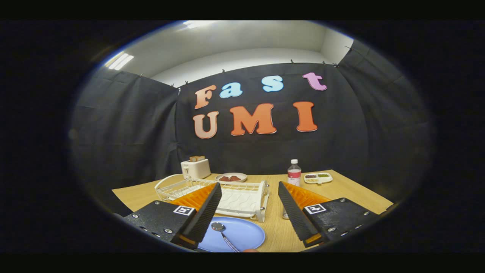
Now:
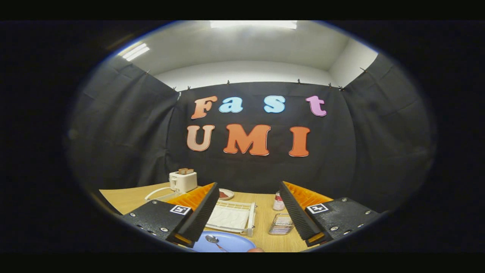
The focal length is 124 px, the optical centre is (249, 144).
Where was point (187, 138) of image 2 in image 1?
[194, 128]
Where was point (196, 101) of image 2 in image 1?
[196, 93]
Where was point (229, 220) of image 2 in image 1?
[239, 204]
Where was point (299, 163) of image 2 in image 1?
[309, 138]
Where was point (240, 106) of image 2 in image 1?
[239, 90]
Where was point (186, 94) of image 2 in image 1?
[186, 88]
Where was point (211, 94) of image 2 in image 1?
[209, 84]
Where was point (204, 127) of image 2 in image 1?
[209, 114]
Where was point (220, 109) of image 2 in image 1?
[221, 95]
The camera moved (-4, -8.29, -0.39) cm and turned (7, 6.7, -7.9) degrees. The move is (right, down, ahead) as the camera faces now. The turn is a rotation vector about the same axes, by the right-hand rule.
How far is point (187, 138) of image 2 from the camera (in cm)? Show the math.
Same point in image 1: (194, 128)
Lens distortion: too large to triangulate
Estimated depth ≈ 100.7 cm
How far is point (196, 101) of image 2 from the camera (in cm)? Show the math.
Same point in image 1: (196, 93)
Lens distortion: too large to triangulate
Estimated depth ≈ 106.8 cm
